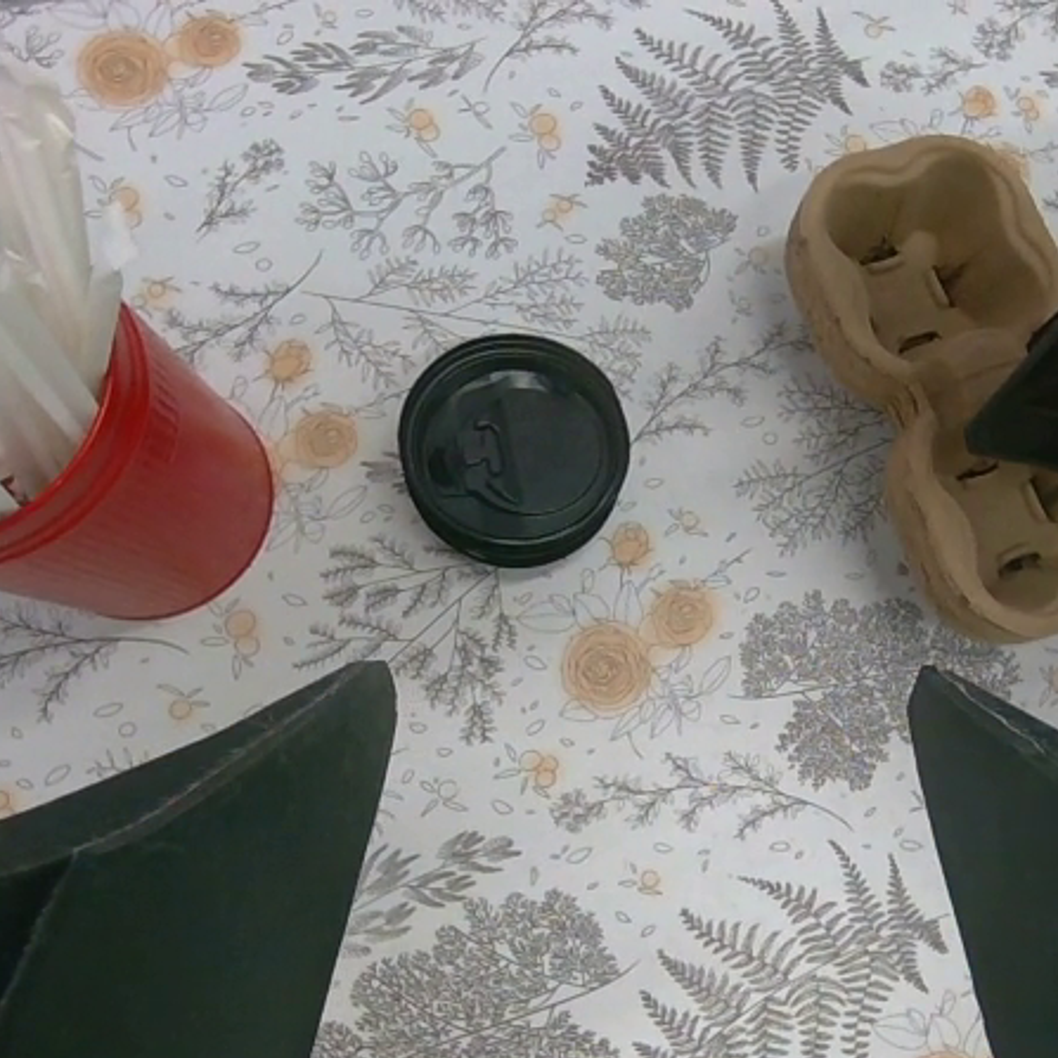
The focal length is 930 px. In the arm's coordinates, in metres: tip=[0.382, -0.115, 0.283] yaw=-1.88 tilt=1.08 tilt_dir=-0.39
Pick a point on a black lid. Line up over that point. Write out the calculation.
Black lid: at (514, 427)
Spot straight below the gripper: (575, 734)
Offset right in the picture ≈ -0.029 m
Offset up in the picture ≈ 0.125 m
Picture right, in the arm's axes = (cos(yaw), sin(yaw)) = (cos(-1.88), sin(-1.88)) = (-0.304, -0.953)
Picture up, in the arm's axes = (-sin(yaw), cos(yaw)) = (0.953, -0.304)
Move = offset right · picture right + offset up · picture up = -0.029 · (-0.304, -0.953) + 0.125 · (0.953, -0.304) = (0.128, -0.010) m
Target = tip + move = (0.382, -0.115) + (0.128, -0.010) = (0.510, -0.125) m
Length of the move = √(0.128² + (-0.010)²) = 0.128 m
Lined up to begin with (within 0.02 m)? 0.128 ≥ 0.02, so no
